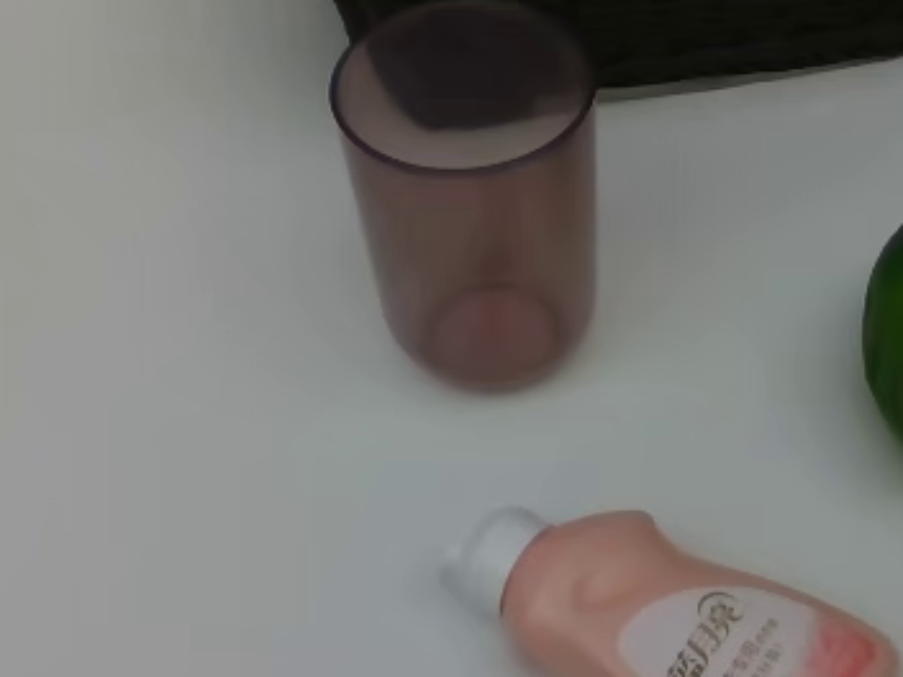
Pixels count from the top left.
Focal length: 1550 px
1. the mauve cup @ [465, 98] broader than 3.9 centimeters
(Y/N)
Y.
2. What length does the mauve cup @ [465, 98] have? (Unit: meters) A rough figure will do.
About 0.11 meters.
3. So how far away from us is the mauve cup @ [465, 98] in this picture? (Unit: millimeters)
About 434 millimeters.
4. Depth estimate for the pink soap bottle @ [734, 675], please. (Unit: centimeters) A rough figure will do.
About 37 centimeters.
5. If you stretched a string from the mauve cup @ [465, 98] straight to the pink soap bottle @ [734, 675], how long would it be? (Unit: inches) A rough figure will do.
About 7 inches.
